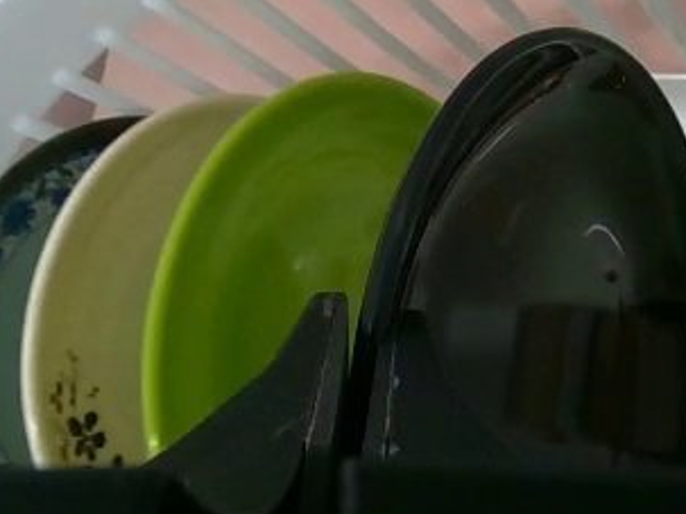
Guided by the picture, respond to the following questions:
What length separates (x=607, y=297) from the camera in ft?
0.615

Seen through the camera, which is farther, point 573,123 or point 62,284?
point 62,284

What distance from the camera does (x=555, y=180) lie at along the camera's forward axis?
0.172 meters

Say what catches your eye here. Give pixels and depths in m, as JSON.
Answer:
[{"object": "black plate", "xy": [555, 261], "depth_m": 0.174}, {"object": "lime green plate", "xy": [261, 241], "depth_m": 0.211}, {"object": "cream plate", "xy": [87, 338], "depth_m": 0.229}]

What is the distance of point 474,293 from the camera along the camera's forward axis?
15.7 cm

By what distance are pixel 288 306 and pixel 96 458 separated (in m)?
0.064

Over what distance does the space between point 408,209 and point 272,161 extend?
8.0 cm

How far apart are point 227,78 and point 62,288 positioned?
101mm

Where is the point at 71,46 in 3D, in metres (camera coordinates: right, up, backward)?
(-0.081, 0.064, -0.272)

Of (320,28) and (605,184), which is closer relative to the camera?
(605,184)

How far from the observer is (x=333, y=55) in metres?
0.280

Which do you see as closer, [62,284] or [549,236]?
[549,236]

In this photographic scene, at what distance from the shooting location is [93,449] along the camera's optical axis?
0.232 m

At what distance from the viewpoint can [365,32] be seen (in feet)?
0.870

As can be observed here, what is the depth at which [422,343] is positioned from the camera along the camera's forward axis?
0.402 feet

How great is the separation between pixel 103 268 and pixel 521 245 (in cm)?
11.5

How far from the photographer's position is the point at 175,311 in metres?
0.190

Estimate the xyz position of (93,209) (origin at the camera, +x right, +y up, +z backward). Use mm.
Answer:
(-62, 12, -227)
